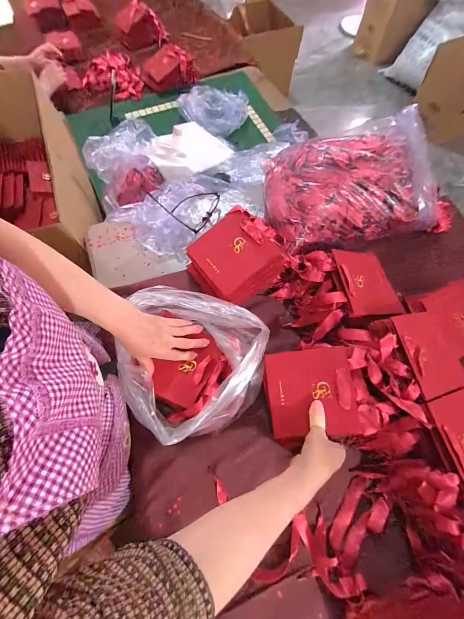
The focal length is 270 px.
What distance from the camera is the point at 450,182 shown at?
70.86 inches

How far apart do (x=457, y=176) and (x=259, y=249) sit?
6.691 feet

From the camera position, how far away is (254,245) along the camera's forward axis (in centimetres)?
54.3

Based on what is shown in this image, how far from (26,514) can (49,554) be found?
0.037m

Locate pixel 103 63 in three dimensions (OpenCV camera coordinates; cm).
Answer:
(-65.0, -123.9, 137.9)

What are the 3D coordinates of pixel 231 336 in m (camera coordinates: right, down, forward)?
(0.000, 0.050, 0.503)

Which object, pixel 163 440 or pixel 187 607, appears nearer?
pixel 187 607

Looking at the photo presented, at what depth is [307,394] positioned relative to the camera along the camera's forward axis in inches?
18.57

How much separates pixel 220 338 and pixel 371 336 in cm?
26.7

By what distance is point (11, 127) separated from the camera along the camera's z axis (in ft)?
2.999

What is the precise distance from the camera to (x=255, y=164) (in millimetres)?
947

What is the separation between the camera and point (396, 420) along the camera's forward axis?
18.07 inches

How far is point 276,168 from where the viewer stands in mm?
636

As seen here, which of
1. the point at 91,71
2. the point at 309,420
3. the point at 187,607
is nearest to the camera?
the point at 187,607

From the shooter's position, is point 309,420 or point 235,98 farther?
point 235,98

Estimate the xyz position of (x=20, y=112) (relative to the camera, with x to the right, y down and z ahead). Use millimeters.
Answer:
(-695, -649, 901)

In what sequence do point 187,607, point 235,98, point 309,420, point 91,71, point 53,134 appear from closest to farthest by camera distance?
point 187,607 → point 309,420 → point 53,134 → point 235,98 → point 91,71

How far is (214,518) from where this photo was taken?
33.6cm

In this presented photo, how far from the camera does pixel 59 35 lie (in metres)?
1.448

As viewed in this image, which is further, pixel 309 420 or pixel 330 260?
pixel 330 260

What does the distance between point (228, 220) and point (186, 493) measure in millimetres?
510

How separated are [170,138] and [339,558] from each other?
4.409 feet

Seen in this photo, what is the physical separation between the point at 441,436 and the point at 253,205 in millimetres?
613
